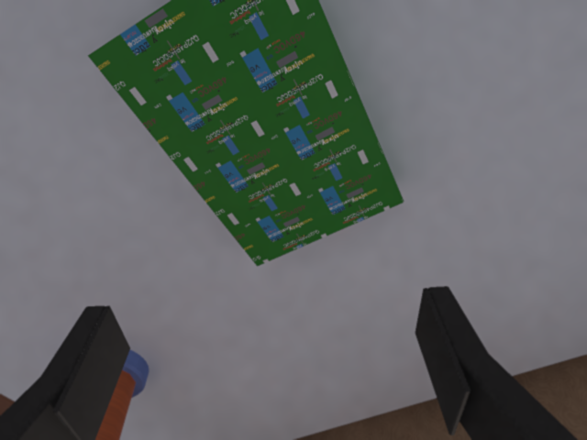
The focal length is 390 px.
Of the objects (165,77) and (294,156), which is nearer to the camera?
(165,77)

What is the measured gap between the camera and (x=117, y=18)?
251 millimetres

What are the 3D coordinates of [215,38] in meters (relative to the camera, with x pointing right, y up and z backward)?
(-0.047, 0.110, -0.235)

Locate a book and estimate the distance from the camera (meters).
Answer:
(255, 116), 0.265 meters

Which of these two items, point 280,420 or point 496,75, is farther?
point 280,420

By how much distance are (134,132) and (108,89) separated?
0.113 feet

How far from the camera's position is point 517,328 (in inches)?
18.29

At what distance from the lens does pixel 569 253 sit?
396mm

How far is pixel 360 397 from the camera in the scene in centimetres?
53.6

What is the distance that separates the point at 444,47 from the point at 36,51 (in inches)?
11.00

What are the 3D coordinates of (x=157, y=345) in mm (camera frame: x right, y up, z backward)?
(-157, -144, -446)

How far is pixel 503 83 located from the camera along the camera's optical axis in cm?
28.9

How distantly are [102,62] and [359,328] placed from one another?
36.3 centimetres

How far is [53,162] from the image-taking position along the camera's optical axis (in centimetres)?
30.7

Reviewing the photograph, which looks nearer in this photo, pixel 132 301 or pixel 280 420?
pixel 132 301

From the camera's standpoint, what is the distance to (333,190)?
0.992ft

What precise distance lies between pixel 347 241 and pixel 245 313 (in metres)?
0.143

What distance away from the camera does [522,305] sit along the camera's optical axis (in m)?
0.440
